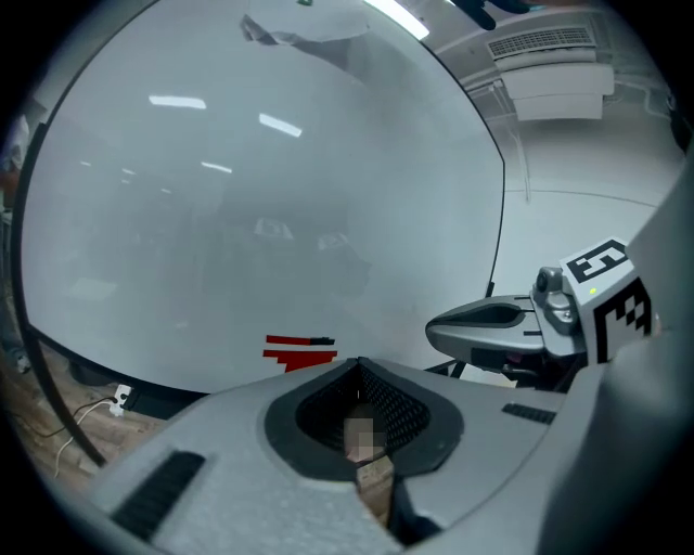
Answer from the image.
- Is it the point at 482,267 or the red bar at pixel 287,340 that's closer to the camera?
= red bar at pixel 287,340
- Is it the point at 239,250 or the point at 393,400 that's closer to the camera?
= point at 393,400
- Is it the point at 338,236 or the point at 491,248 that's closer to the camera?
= point at 338,236
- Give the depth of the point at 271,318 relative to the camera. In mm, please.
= 183
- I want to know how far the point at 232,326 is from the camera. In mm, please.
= 162
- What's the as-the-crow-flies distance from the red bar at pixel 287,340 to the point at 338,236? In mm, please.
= 151
